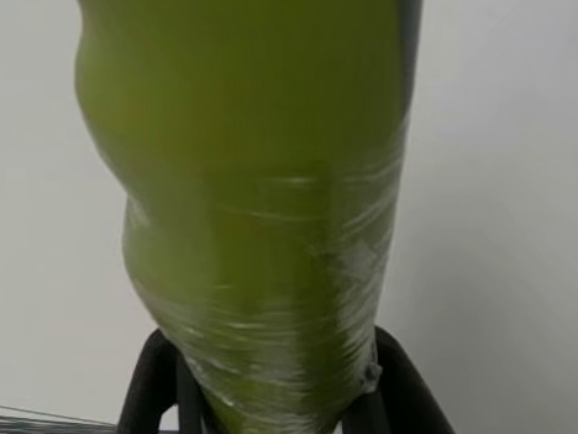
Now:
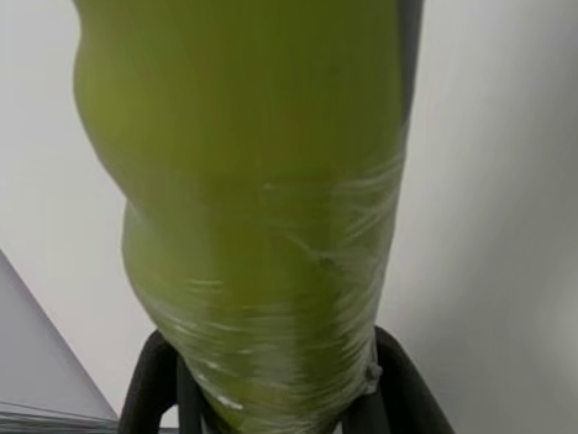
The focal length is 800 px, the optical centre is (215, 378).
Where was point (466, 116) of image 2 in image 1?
[78, 405]
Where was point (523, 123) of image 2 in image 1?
[100, 411]
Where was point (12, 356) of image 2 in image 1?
out of view
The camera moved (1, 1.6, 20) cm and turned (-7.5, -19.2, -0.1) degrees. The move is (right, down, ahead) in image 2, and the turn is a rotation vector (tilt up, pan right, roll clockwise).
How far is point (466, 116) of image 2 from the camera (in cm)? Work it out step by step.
Same point in image 1: (78, 405)
Lens distortion: small
With the camera's turn undone = (78, 405) rotated by (7.5, 19.2, 0.1) degrees = (349, 299)
Shift in y = 299 - 116 = 183 px
Pixels from centre = 299 - 378 = -79 px
Depth = (focal length * move down - pixels from centre * move ahead) / shift = (800 * 1.6 - (-79) * 20) / 183 = (1280 - (-1580)) / 183 = 2860 / 183 = 15.6 cm
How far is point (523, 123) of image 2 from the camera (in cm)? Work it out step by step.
Same point in image 1: (100, 411)
Lens distortion: small
With the camera's turn undone = (100, 411) rotated by (7.5, 19.2, 0.1) degrees = (371, 305)
Shift in y = 305 - 123 = 182 px
Pixels from centre = 305 - 378 = -73 px
Depth = (focal length * move down - pixels from centre * move ahead) / shift = (800 * 1.6 - (-73) * 20) / 182 = (1280 - (-1460)) / 182 = 2740 / 182 = 15.1 cm
